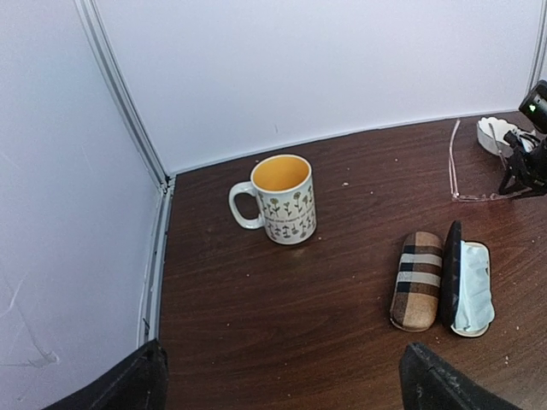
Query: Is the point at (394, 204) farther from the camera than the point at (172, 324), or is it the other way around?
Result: point at (394, 204)
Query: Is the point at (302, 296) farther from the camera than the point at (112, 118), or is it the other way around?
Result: point at (112, 118)
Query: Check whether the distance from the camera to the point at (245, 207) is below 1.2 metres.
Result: Yes.
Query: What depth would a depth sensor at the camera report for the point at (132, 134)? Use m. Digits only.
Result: 0.578
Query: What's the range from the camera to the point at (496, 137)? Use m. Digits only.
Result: 0.575
